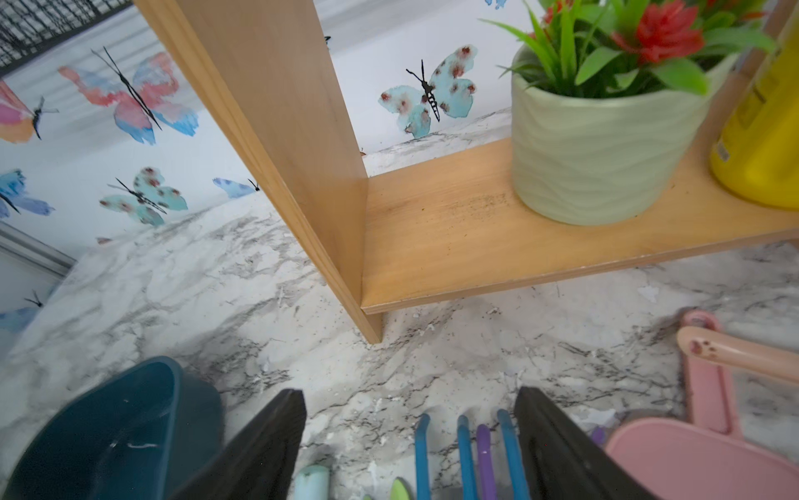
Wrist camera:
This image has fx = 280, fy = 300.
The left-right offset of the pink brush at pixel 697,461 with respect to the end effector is 0.180 metres right.
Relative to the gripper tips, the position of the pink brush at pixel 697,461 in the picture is lower.
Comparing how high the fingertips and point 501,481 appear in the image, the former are higher.
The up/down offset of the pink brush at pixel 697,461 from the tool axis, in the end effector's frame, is 0.096 metres down.
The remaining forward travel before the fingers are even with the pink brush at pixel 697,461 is 0.037 metres.
